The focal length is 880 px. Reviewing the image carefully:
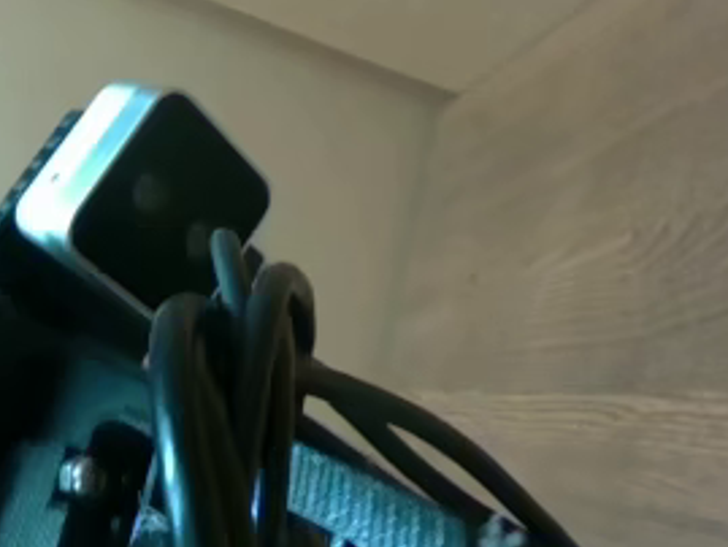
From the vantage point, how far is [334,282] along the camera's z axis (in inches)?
43.61

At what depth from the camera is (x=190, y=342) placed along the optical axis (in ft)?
0.304

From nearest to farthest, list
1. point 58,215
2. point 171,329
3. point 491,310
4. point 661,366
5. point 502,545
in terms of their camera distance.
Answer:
point 171,329 → point 502,545 → point 58,215 → point 661,366 → point 491,310

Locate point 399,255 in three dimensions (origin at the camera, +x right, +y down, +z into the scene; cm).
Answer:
(4.1, -2.3, 112.8)

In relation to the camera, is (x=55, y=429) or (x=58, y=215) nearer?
(x=55, y=429)

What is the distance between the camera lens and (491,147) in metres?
0.950

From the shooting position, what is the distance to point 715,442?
1.744ft

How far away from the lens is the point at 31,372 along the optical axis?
150 mm

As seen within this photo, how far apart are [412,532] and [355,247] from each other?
100.2 cm

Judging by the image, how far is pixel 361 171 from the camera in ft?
3.713

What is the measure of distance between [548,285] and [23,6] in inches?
27.41

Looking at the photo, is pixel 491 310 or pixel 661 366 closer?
pixel 661 366

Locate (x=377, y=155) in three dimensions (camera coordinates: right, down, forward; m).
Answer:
(0.014, -0.153, 1.140)

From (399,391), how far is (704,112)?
1.617ft

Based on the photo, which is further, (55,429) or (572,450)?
(572,450)

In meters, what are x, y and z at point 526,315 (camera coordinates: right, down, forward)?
(0.137, 0.035, 0.781)

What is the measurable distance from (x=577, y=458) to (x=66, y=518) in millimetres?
561

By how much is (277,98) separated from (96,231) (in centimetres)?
95.0

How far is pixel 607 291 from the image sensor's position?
2.214 ft

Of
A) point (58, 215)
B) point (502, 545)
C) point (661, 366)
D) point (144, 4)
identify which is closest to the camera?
point (502, 545)

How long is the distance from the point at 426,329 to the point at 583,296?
0.983 feet

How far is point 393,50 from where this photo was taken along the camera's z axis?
40.27 inches

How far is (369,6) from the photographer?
942mm
